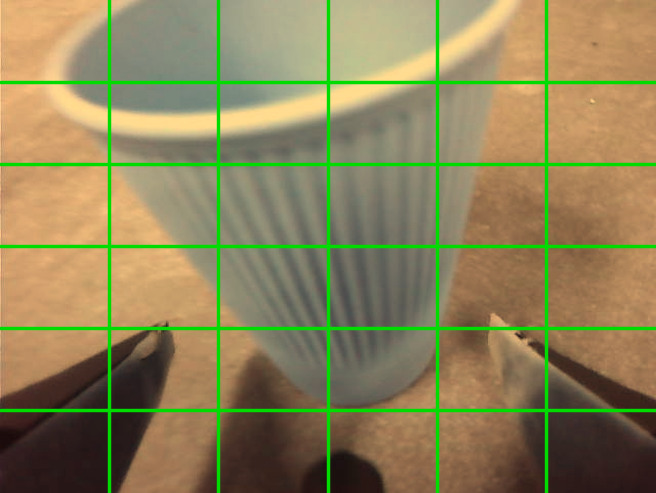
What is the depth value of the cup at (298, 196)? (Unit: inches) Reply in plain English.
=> The cup at (298, 196) lies at roughly 2.7 inches from the camera.
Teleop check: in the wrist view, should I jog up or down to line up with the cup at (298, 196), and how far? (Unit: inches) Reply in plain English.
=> Measured in the wrist cam image, the cup at (298, 196)'s vertical distance from the end effector's aim line is 2.2 inches up.
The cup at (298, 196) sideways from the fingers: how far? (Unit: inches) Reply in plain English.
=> Laterally, the cup at (298, 196) lies away from the gripper tips by 0.2 inches to the left.
